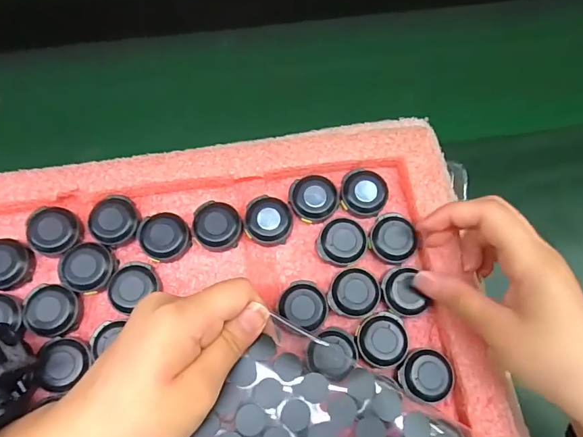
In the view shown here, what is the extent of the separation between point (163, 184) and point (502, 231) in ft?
0.633

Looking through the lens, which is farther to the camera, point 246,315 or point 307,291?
point 307,291

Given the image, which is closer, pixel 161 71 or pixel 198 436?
pixel 198 436

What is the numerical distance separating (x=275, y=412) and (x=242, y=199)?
129 millimetres

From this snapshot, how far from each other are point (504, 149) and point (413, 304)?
0.209 meters

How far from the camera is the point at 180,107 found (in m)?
0.448

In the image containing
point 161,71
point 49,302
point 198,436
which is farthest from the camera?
point 161,71

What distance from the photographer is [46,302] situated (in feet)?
0.791

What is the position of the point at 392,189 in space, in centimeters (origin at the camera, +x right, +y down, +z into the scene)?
(6.6, -1.9, 28.4)

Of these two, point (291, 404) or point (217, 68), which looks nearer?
point (291, 404)

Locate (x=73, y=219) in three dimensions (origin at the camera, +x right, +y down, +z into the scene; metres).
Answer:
(-0.130, 0.000, 0.258)

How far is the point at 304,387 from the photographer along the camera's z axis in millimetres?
207

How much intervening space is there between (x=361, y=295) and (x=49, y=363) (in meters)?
0.176

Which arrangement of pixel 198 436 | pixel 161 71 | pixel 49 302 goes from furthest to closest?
pixel 161 71 → pixel 49 302 → pixel 198 436

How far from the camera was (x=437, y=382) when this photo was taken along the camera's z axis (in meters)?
0.236

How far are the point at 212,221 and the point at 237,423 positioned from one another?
11.3cm

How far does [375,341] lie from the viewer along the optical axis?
9.50 inches

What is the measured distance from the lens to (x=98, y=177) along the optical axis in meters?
0.264

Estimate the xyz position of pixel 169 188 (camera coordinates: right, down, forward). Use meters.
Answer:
(-0.076, -0.018, 0.271)

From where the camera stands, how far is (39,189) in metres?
0.261

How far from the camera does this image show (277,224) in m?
0.262

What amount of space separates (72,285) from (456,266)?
224 mm

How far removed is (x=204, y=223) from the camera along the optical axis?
0.259 meters
